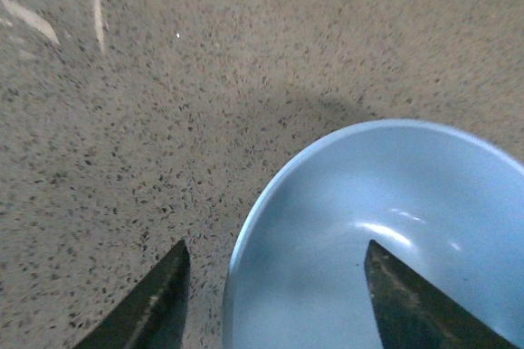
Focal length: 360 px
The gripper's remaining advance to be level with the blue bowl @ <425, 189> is 4.7 centimetres.
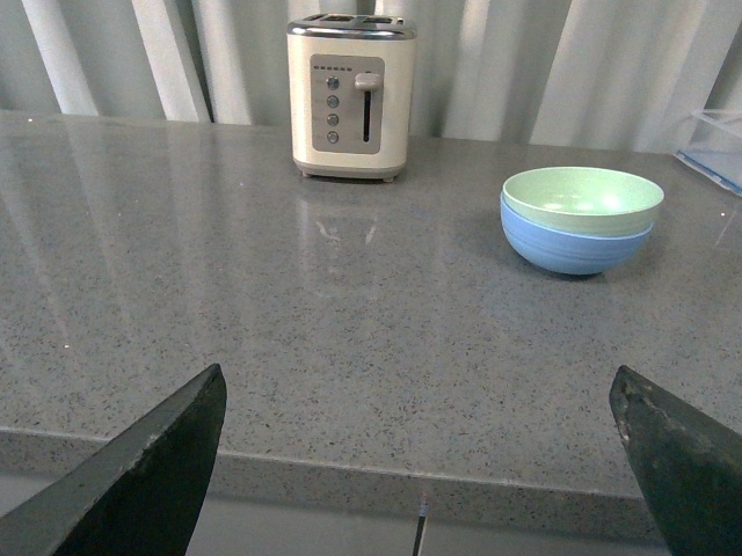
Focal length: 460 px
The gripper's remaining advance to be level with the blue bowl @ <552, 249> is 27.8 centimetres.
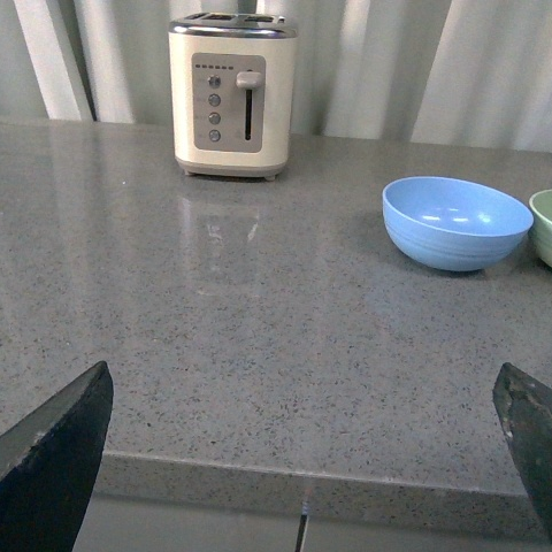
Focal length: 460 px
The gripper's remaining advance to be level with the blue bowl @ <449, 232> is 26.7 centimetres.
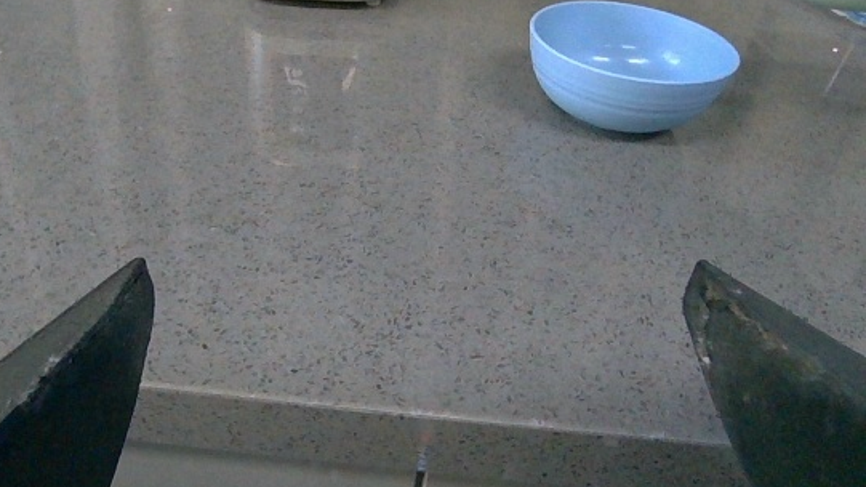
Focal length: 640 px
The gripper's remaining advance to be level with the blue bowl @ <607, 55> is 37.7 centimetres.
